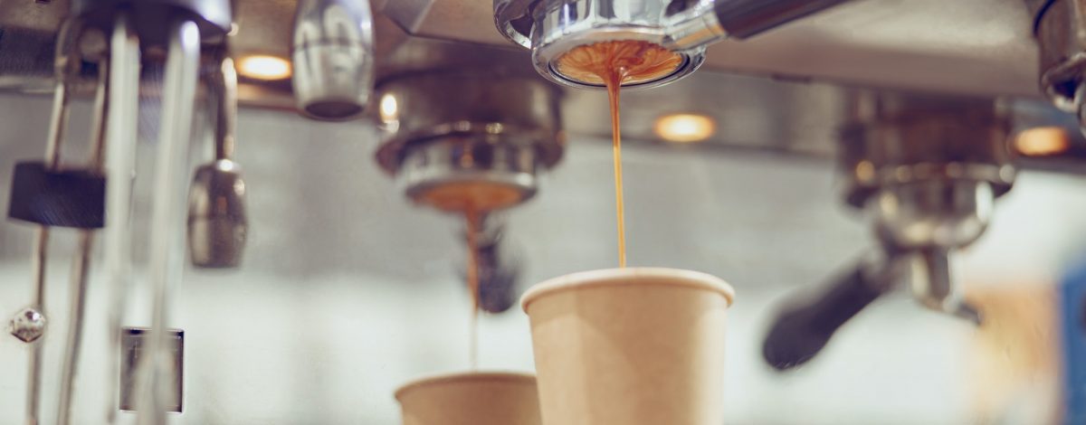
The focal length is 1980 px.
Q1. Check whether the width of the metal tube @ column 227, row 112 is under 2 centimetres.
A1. yes

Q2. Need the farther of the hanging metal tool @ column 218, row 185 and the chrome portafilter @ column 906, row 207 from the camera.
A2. the chrome portafilter

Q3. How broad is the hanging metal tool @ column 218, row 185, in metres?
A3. 0.024 metres

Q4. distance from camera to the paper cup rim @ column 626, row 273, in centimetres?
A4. 76.4 centimetres

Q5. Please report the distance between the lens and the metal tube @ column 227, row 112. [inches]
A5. 36.0 inches

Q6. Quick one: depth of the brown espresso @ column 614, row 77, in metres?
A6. 0.847 metres

